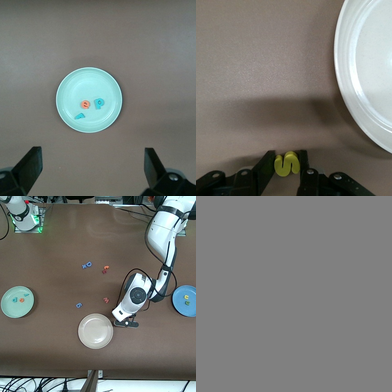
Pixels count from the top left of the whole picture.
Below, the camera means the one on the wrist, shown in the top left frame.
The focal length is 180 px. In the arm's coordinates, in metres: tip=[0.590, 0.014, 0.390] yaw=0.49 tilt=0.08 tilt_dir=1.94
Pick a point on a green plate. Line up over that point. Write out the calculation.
Green plate: pixel (109, 87)
Going straight down, the gripper lands at: (100, 102)
Offset right in the image: about 0.029 m
Offset up in the image: about 0.047 m
Image right, in the arm's axes = (cos(yaw), sin(yaw)) = (cos(0.49), sin(0.49)) = (0.882, 0.471)
Image up, in the arm's axes = (-sin(yaw), cos(yaw)) = (-0.471, 0.882)
Move = offset right * image right + offset up * image up = 0.029 * (0.882, 0.471) + 0.047 * (-0.471, 0.882) = (0.003, 0.055) m
Goal = tip + move = (0.590, 0.014) + (0.003, 0.055) = (0.593, 0.069) m
Length of the move = sqrt(0.003^2 + 0.055^2) = 0.055 m
Lined up already (within 0.02 m)? 0.055 >= 0.02, so no
